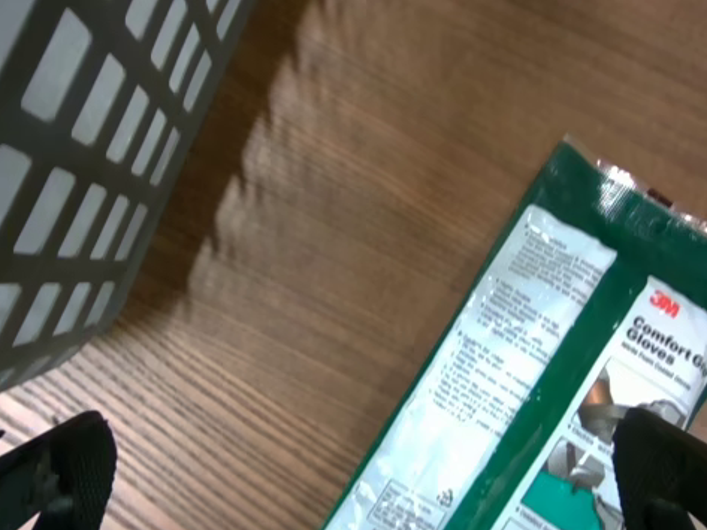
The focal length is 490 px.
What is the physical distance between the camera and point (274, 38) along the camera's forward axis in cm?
26.9

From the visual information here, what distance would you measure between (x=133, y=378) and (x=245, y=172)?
0.12m

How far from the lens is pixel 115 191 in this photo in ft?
0.64

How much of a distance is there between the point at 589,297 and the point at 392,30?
0.587 feet

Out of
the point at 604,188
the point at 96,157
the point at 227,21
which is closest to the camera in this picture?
the point at 96,157

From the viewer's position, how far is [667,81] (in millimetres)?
264

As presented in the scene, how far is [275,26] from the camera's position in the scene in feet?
0.89

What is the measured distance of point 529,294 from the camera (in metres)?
0.24

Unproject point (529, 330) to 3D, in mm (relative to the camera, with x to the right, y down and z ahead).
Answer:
(89, 33, 242)

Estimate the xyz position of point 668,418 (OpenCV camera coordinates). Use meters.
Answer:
(0.156, 0.076, 0.233)

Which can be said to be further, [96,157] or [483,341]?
[483,341]

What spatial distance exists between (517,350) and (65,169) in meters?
0.21

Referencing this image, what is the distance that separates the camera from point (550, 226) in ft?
0.83

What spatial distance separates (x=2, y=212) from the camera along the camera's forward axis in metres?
0.14

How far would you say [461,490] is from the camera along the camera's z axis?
0.770ft

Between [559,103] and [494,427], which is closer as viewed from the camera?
[494,427]

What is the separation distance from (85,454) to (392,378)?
18.5 centimetres

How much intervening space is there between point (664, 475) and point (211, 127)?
25.4cm

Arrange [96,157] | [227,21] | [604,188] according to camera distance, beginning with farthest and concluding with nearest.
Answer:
1. [604,188]
2. [227,21]
3. [96,157]

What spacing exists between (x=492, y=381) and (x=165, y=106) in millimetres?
197

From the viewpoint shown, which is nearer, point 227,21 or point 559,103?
point 227,21

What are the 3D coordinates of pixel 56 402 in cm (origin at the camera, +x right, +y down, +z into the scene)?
(-15.7, 7.3, 25.9)

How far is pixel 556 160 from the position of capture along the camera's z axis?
10.26 inches
